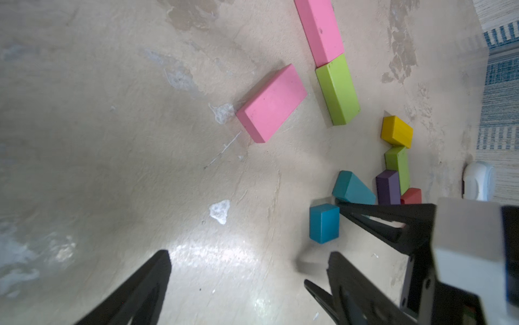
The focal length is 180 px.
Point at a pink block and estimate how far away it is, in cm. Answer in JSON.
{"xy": [267, 110], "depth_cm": 13.5}
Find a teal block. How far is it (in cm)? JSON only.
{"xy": [350, 190], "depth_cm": 19.2}
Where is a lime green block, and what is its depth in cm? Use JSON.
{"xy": [334, 76], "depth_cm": 17.0}
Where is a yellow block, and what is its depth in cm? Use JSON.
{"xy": [397, 132], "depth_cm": 23.9}
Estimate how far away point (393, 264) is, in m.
0.27
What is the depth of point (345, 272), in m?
0.08
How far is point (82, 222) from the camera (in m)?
0.10
